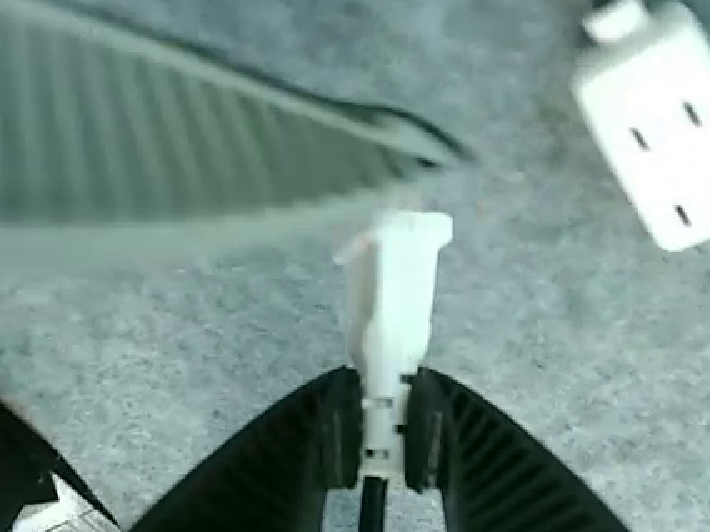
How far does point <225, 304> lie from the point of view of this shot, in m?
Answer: 0.217 m
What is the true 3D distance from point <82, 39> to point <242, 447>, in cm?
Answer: 6.2 cm
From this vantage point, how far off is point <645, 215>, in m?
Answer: 0.168 m
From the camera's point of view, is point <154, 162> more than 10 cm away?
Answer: no
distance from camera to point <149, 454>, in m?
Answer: 0.248 m
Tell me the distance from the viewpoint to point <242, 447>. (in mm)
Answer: 108 mm
